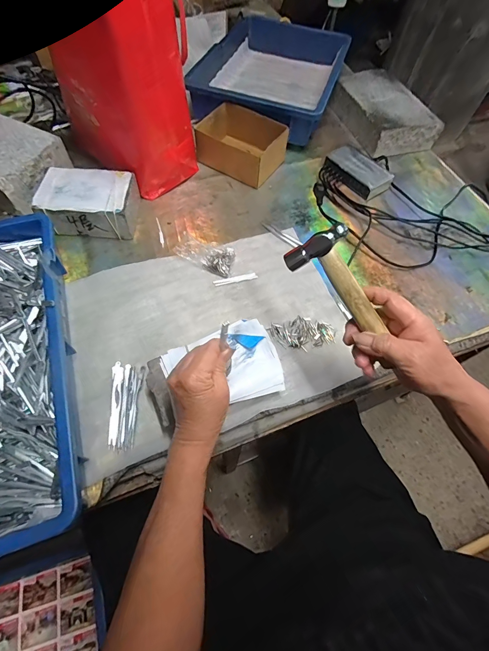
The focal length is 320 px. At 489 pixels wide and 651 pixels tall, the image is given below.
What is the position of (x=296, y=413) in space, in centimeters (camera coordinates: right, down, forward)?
(7.1, 11.9, 43.5)

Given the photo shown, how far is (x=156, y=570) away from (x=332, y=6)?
60.52 inches

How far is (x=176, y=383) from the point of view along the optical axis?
0.318 m

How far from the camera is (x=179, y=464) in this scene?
1.012 ft

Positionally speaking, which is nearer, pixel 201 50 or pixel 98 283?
pixel 98 283

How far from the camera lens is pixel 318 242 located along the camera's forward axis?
295 mm

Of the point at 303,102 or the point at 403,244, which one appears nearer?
the point at 403,244

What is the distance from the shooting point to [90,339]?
45.5 cm

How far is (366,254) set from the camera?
0.561 metres

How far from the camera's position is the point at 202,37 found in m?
0.806

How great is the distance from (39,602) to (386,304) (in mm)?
702

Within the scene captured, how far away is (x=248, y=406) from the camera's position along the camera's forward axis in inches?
16.60

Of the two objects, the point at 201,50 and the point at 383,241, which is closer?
the point at 383,241

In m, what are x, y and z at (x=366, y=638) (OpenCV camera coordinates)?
(0.079, 0.204, 0.210)

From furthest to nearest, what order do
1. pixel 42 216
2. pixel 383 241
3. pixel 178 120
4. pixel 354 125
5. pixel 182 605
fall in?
1. pixel 354 125
2. pixel 383 241
3. pixel 178 120
4. pixel 42 216
5. pixel 182 605

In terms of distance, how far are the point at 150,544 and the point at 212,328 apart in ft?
0.921

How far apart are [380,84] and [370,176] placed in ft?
0.904

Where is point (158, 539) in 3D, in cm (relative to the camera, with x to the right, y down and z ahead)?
(-7.3, 18.3, 27.5)

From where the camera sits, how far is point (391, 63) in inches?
52.05

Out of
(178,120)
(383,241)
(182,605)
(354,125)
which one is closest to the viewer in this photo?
(182,605)

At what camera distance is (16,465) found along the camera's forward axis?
0.360m

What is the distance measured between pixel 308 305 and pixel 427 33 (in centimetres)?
138.6

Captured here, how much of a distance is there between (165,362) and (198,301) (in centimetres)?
12.7
